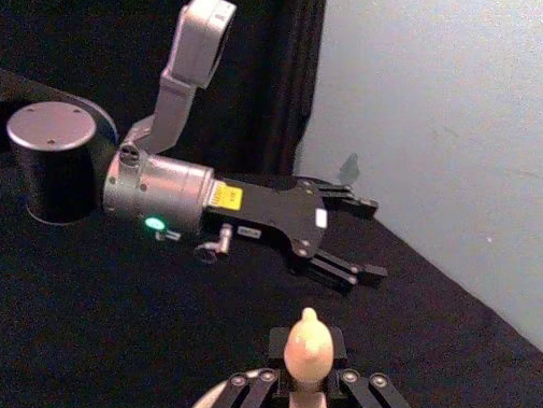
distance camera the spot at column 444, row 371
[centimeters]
39.0
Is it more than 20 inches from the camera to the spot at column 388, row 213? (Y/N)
Y
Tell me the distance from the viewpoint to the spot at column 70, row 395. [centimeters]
30.5
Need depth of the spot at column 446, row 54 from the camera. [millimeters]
578
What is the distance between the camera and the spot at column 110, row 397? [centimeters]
30.9
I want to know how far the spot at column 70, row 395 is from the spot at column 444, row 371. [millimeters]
319
